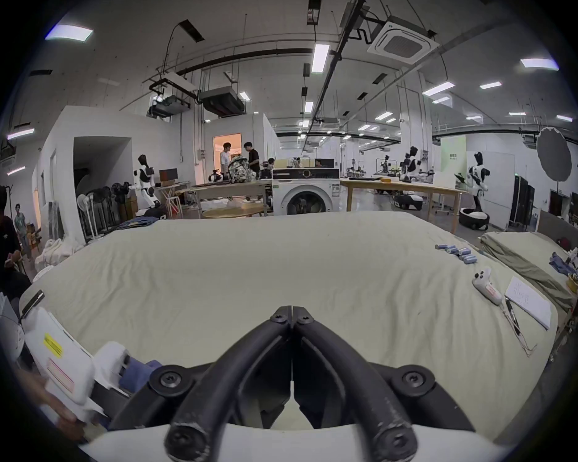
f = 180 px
Question: Who's closer to the camera, the spot at (218, 155) or the spot at (425, 181)? Answer in a sentence.
Answer: It's the spot at (425, 181).

Question: Who's closer to the camera, the spot at (296, 89) or the spot at (208, 196)? Answer in a sentence.
Answer: It's the spot at (208, 196).

Question: Who's closer to the camera, the spot at (239, 124) or the spot at (190, 211)? Answer in a sentence.
Answer: It's the spot at (190, 211).

